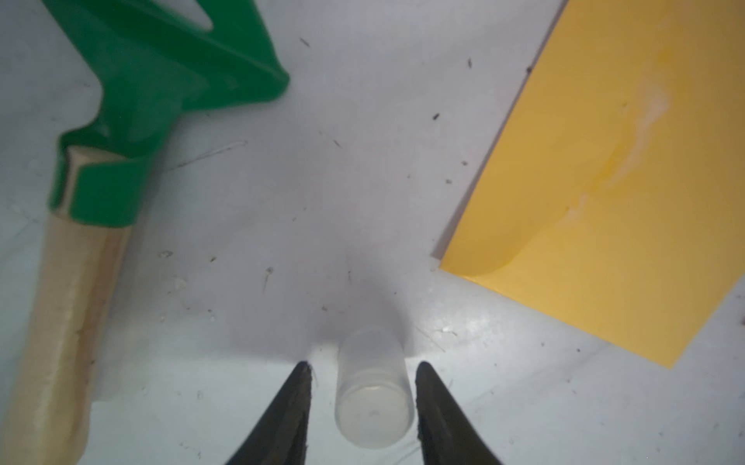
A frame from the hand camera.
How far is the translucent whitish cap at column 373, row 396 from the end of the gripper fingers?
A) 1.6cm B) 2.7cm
A
